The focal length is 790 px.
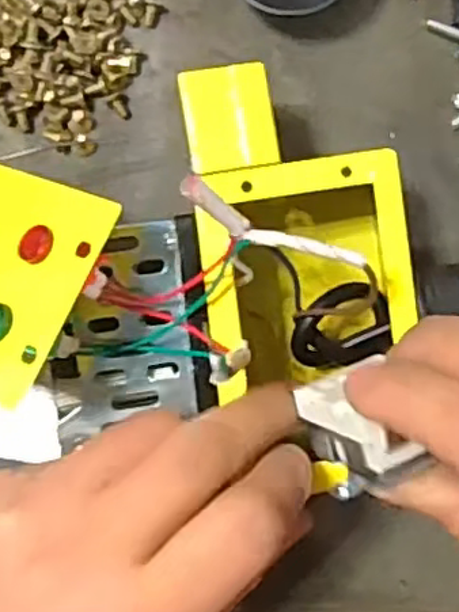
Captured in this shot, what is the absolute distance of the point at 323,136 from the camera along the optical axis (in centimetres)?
27.5

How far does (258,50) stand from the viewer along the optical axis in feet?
0.906

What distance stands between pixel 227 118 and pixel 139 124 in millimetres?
49

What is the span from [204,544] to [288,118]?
154 mm

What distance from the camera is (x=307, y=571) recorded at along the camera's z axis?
27.5 cm

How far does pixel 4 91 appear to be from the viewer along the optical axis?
264 mm

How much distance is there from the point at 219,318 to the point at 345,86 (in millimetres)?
103

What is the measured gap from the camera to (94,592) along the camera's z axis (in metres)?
0.184

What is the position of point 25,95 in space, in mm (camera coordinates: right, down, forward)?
(-67, -70, 264)

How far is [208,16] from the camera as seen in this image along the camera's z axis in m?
0.274

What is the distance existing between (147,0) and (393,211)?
0.112 meters

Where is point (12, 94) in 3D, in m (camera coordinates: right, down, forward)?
(-0.071, -0.070, 0.265)

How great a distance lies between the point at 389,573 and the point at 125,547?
0.127 meters

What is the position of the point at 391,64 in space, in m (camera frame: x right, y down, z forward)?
(0.059, -0.087, 0.278)

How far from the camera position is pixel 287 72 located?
0.909 ft

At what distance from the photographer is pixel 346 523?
27.9 cm

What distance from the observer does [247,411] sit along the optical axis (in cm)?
21.4
